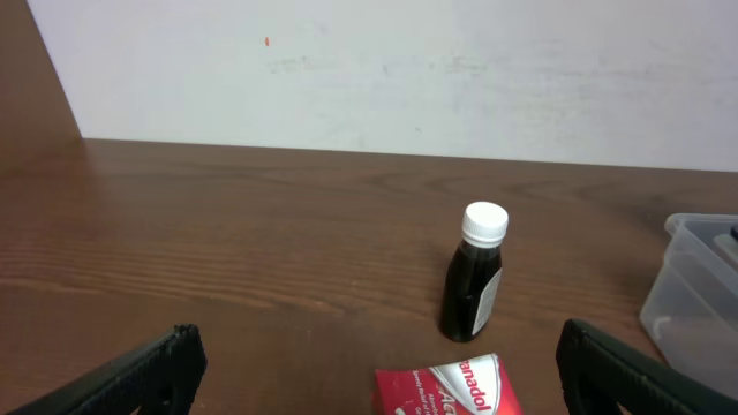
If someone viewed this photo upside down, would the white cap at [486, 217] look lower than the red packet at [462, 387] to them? yes
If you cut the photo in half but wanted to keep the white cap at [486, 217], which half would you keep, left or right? right
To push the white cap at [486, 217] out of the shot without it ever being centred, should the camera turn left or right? left
